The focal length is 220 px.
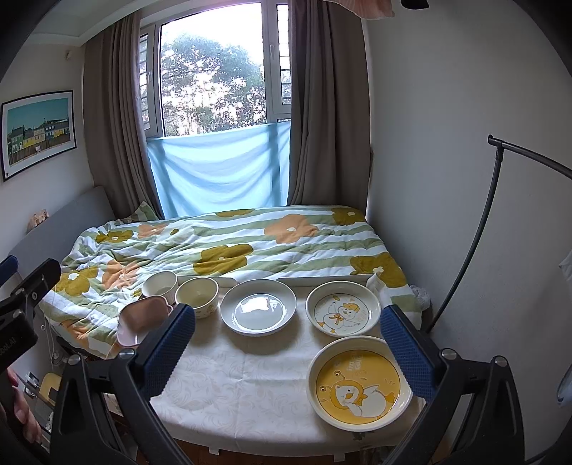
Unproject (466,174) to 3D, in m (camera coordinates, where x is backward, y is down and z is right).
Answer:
(-0.521, -0.232, 0.597)

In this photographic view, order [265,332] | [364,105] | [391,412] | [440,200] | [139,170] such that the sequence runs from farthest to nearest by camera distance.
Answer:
[139,170] > [364,105] > [440,200] > [265,332] > [391,412]

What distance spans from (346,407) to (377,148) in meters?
1.332

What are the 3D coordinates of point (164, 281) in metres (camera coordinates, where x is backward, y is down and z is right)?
(-0.556, 0.105, -0.349)

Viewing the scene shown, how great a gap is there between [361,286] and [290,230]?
713 millimetres

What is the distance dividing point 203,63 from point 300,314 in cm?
177.0

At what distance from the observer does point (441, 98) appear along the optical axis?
1.726 ft

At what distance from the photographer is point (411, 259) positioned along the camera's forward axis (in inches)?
37.47

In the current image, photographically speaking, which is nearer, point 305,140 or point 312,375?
point 312,375

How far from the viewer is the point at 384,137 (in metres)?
1.064

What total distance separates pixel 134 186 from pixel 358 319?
71.29 inches

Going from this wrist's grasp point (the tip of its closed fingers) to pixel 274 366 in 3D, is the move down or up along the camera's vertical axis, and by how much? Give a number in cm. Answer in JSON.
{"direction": "down", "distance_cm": 19.7}

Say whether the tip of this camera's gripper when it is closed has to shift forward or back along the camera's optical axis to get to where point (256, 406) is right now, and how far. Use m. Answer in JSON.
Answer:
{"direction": "forward", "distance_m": 0.173}

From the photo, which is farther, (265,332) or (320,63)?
(320,63)

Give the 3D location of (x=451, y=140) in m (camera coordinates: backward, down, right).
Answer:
(-0.557, -0.372, 0.590)

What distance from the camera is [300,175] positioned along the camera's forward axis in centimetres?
143.3

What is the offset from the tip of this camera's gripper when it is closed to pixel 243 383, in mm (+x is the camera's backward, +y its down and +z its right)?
(-214, 219, -81)

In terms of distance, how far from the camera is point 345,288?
1.760ft

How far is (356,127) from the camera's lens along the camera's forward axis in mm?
1236

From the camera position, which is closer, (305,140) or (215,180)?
(305,140)

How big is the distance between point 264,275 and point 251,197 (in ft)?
3.079

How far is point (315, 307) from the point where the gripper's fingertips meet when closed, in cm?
39.5

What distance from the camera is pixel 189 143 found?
142.0 cm

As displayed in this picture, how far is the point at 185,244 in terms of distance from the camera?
1.124 m

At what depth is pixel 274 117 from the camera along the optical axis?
1.394 meters

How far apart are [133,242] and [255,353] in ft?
3.619

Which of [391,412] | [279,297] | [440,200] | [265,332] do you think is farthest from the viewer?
[440,200]
